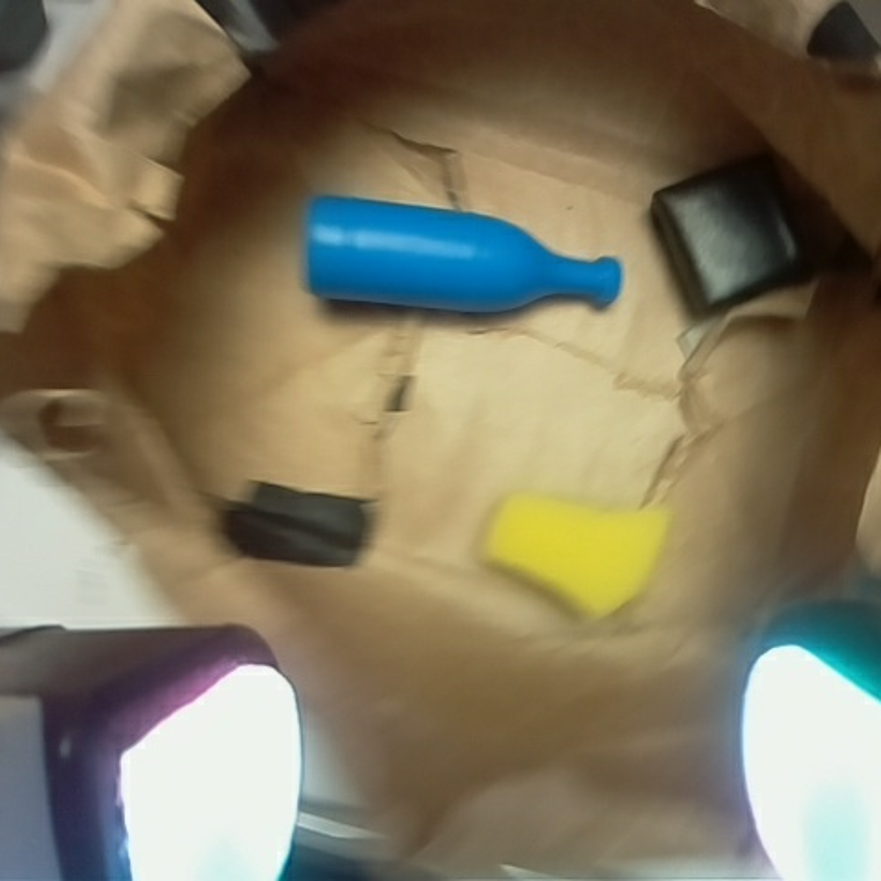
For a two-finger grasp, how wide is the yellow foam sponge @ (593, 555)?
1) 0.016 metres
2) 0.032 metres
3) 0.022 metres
2)
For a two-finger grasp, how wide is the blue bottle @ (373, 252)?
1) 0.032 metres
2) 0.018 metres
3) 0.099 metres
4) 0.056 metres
1)
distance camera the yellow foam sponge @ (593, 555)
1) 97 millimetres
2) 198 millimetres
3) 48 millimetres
2)
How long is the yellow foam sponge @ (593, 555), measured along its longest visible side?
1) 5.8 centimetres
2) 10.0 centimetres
1)
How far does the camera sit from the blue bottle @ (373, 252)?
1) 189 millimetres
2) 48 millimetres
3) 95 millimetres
1)
